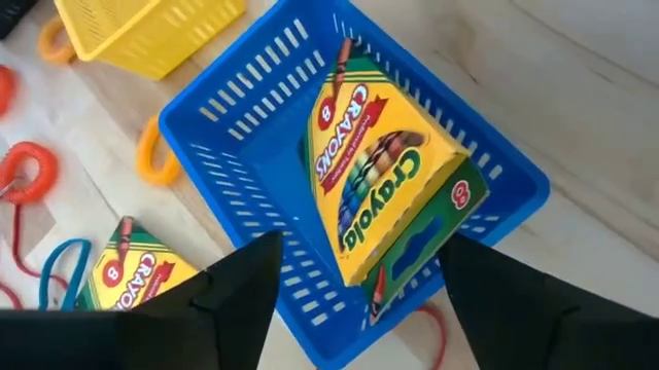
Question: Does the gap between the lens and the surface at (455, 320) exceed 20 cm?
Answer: no

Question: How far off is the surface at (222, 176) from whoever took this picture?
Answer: 18 cm

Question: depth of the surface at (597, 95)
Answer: 18 cm

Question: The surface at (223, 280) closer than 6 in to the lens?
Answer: yes

